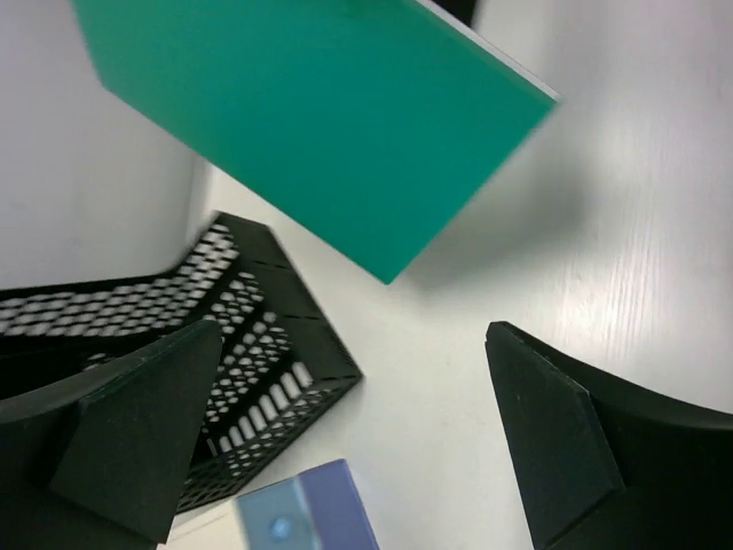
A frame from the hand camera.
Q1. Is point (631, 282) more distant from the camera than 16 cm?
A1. yep

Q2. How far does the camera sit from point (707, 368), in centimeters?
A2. about 33.6 cm

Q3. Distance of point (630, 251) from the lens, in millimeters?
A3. about 372 mm

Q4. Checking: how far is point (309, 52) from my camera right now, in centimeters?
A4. about 26.7 cm

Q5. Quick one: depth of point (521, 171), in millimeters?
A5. about 429 mm

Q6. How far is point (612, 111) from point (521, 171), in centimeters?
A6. about 9.0 cm

